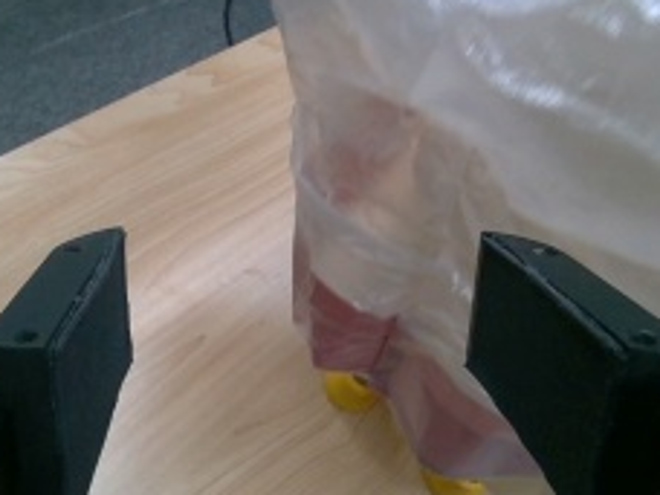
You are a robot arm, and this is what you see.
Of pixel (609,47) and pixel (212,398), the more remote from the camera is pixel (212,398).
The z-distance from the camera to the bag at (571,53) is 4.0 in.
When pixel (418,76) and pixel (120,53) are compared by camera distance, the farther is pixel (120,53).
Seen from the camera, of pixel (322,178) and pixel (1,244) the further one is pixel (1,244).
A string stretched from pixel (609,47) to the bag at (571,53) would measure 0.2 in.
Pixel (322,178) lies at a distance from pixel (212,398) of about 9.5 in.
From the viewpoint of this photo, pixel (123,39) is 54.5 in away.
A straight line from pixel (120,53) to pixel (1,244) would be 43.6 in long.
